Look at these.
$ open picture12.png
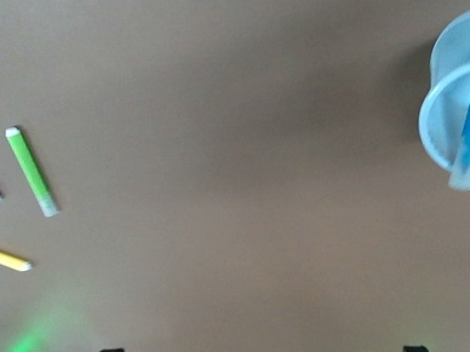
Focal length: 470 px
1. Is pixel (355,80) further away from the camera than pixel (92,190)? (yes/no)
No.
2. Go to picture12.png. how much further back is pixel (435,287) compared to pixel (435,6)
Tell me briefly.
By about 168 mm.
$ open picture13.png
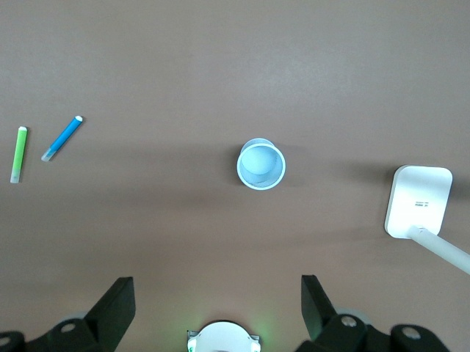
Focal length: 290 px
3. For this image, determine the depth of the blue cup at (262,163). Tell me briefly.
621 mm, roughly.
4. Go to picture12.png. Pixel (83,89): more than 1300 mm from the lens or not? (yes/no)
No.
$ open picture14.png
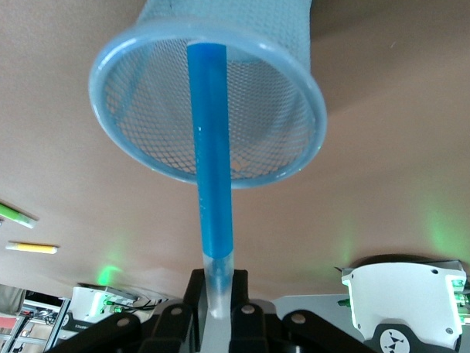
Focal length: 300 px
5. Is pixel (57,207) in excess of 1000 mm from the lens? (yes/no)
No.
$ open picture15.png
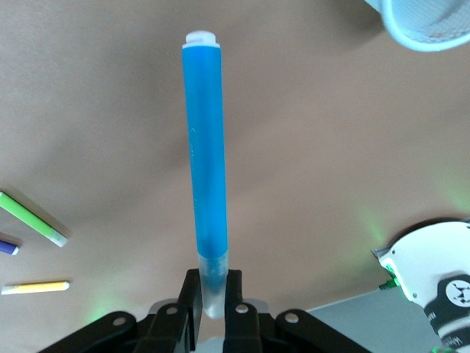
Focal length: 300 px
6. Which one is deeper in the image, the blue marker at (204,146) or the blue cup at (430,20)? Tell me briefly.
Farther: the blue cup
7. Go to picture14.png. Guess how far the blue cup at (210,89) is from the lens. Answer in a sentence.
It's roughly 109 mm from the lens.
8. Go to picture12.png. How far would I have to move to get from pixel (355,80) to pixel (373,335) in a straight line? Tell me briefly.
Around 362 mm, point to point.
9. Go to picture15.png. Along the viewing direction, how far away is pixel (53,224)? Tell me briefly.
Estimated at 454 mm.
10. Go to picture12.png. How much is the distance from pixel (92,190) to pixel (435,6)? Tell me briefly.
approx 453 mm
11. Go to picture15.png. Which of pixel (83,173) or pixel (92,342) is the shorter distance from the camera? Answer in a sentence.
Pixel (92,342) is closer to the camera.
